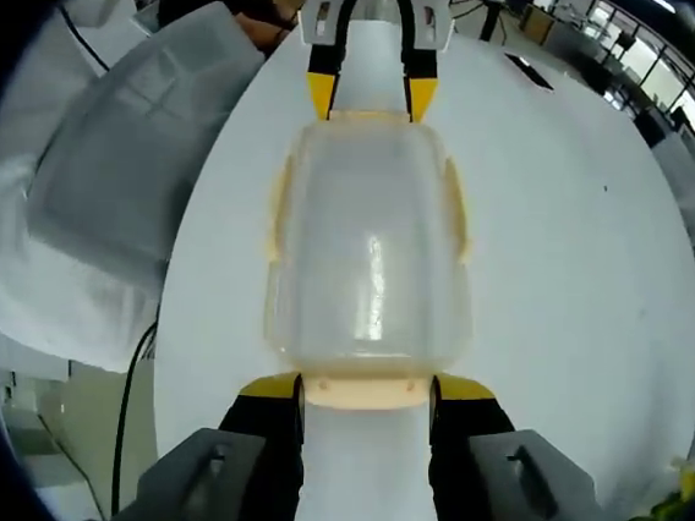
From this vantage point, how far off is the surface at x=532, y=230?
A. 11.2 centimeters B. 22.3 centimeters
B

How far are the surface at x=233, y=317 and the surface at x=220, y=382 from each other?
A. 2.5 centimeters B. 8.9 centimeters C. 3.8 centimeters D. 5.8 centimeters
D

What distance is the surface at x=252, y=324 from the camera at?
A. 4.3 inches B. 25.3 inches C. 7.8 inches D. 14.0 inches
C

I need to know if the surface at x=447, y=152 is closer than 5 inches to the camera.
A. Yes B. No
B

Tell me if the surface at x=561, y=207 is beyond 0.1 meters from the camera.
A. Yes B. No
A

